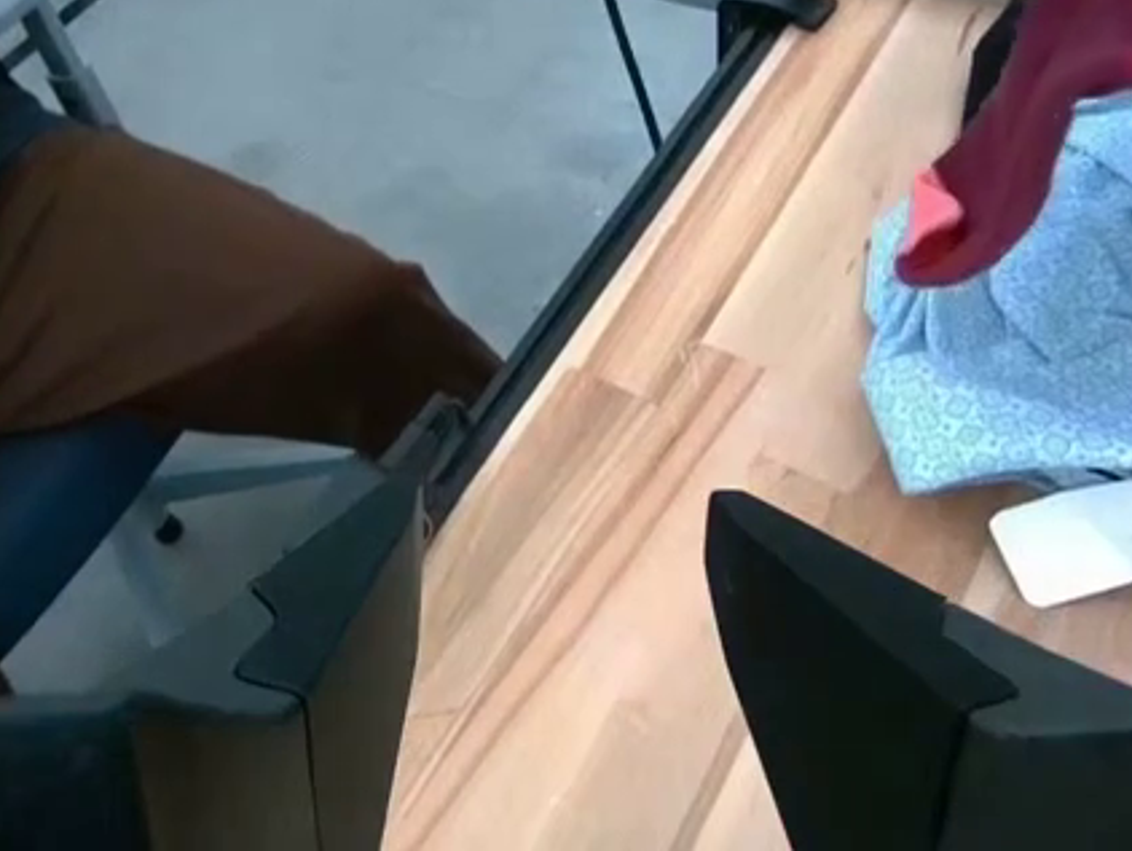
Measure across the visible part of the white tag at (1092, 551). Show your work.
Actual size ≈ 3.5 cm
Edge pixels: (1076, 488), (1102, 590)
Size in the image = √((1102 - 1076)² + (590 - 488)²) = 105 px
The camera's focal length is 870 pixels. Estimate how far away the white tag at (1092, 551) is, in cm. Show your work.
Depth = focal length × actual size / size in the image = 870 × 3.5 / 105 = 29.0 cm
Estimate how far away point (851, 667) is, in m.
0.073
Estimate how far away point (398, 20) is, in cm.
179.0
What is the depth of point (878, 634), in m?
0.069
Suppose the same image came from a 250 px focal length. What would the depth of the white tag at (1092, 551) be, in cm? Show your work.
Depth = focal length × actual size / size in the image = 250 × 3.5 / 105 = 8.3 cm
